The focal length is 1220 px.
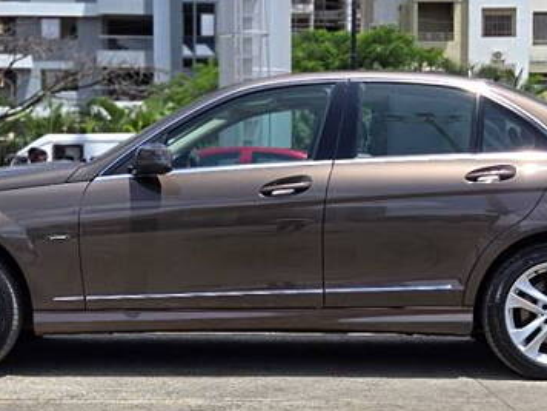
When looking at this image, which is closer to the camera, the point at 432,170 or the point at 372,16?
the point at 432,170

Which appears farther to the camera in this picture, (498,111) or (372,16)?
(372,16)

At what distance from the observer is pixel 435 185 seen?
6871mm

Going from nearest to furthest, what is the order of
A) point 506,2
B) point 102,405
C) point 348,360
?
point 102,405
point 348,360
point 506,2

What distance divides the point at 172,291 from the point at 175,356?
106 cm

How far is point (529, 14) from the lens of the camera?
5919 centimetres

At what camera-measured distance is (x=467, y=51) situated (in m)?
59.2

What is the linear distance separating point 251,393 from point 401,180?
1458mm

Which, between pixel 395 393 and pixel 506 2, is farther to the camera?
pixel 506 2

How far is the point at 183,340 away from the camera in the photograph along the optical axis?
8.45 metres

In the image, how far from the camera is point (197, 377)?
7.05 meters

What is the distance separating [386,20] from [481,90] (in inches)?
2243

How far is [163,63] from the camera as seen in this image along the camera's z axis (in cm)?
6312

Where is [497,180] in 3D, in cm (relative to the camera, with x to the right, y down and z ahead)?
(126, -14, 690)

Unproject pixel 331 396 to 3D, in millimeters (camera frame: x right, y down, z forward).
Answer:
(309, 1023, 6530)

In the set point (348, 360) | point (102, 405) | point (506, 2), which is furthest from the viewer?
point (506, 2)

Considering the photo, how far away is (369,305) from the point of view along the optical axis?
688cm

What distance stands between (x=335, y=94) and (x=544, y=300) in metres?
1.68

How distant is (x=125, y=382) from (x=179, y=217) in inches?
38.8

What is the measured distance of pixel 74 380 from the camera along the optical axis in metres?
6.97

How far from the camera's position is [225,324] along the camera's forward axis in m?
6.90

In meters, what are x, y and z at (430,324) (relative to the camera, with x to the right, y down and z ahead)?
(0.89, 0.67, 6.90)

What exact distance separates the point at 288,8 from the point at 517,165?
14.9 metres
